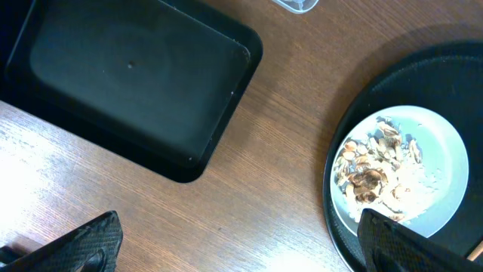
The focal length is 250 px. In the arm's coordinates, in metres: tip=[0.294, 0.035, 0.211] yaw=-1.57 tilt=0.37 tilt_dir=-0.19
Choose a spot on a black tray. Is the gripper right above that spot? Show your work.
Black tray: at (433, 81)
Spot straight below the gripper: (229, 147)
Gap right in the image ≈ 0.270 m
Gap up in the image ≈ 0.089 m
Image right, in the arm's axes = (cos(yaw), sin(yaw)) = (cos(-1.57), sin(-1.57)) = (0.001, -1.000)
Image up, in the arm's axes = (-sin(yaw), cos(yaw)) = (1.000, 0.001)
Move = gap right × image right + gap up × image up = 0.270 × (0.001, -1.000) + 0.089 × (1.000, 0.001) = (0.089, -0.270) m
Target = tip + move = (0.294, 0.035) + (0.089, -0.270) = (0.383, -0.235) m
Length of the move = √(0.089² + (-0.270)²) = 0.284 m
Lined up (within 0.02 m)? 0.284 ≥ 0.02, so no
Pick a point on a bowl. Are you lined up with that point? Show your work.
Bowl: at (423, 127)
Spot straight below the gripper: (229, 147)
Gap right in the image ≈ 0.254 m
Gap up in the image ≈ 0.029 m
Image right, in the arm's axes = (cos(yaw), sin(yaw)) = (cos(-1.57), sin(-1.57)) = (0.001, -1.000)
Image up, in the arm's axes = (-sin(yaw), cos(yaw)) = (1.000, 0.001)
Move = gap right × image right + gap up × image up = 0.254 × (0.001, -1.000) + 0.029 × (1.000, 0.001) = (0.029, -0.254) m
Target = tip + move = (0.294, 0.035) + (0.029, -0.254) = (0.323, -0.219) m
Length of the move = √(0.029² + (-0.254)²) = 0.256 m
Lined up (within 0.02 m)? 0.256 ≥ 0.02, so no
